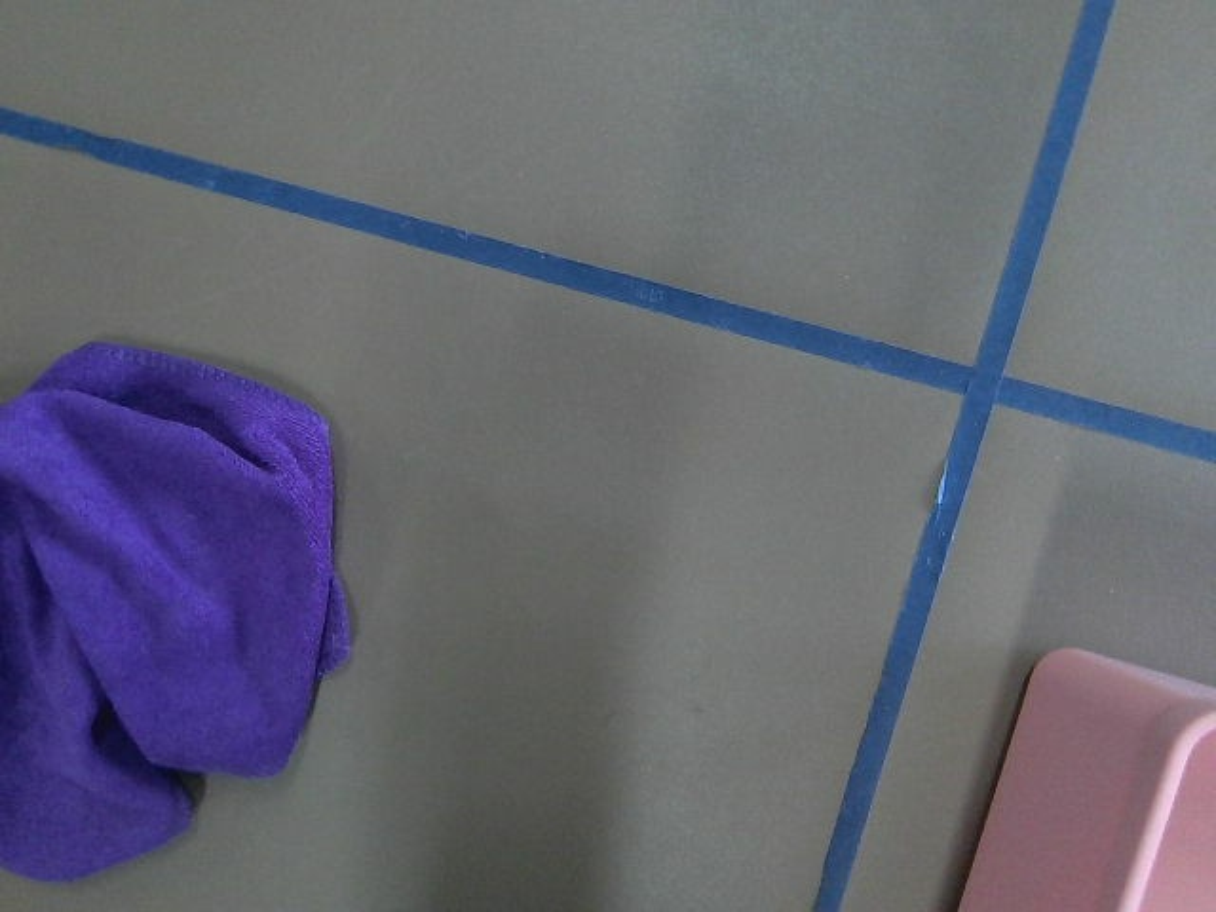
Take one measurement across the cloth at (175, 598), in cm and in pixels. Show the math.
True size ~ 17.6 cm
Edges: (175, 358), (175, 835)
Size in pixels = 835 - 358 = 477 px
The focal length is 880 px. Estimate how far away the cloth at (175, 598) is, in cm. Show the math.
Distance = focal length * true size / size in pixels = 880 * 17.6 / 477 = 32.5 cm
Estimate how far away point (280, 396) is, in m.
0.316
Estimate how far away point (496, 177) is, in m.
0.316
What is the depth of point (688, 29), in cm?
30.9
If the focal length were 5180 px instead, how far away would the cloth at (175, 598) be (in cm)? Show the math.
Distance = focal length * true size / size in pixels = 5180 * 17.6 / 477 = 191.1 cm
